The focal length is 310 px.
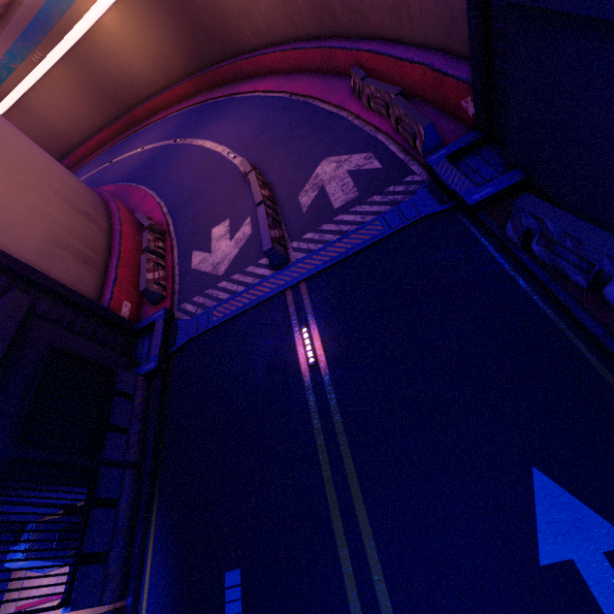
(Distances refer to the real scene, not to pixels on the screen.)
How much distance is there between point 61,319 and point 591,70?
12.9 metres

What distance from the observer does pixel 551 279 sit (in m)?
5.75

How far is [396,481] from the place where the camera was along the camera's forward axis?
5403 mm

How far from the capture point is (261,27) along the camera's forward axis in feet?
62.3

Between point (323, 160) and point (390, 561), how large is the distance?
12197 mm

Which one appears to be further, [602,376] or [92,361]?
[92,361]

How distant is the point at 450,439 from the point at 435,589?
2077mm

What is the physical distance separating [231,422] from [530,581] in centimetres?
606

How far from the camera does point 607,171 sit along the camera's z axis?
4.92 metres

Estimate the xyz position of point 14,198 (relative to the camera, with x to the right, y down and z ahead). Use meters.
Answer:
(-10.20, -3.79, 10.78)

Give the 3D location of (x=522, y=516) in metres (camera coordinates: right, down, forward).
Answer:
(3.08, 3.00, 4.46)

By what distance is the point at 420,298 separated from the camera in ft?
23.1

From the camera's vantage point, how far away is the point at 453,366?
5952 mm

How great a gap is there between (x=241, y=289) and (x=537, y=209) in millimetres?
8016

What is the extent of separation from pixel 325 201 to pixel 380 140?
307cm

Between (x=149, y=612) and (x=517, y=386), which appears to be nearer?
(x=517, y=386)

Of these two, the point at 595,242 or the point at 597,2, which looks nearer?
the point at 597,2

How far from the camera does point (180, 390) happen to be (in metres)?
9.14

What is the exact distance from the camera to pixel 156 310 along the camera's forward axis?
1187 centimetres

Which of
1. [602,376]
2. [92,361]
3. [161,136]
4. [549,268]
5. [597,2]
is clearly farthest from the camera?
[161,136]

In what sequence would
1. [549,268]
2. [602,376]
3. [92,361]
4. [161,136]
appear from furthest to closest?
[161,136]
[92,361]
[549,268]
[602,376]

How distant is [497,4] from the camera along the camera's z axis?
594 cm

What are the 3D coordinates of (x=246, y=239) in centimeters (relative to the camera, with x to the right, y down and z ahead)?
(-229, -259, 1180)
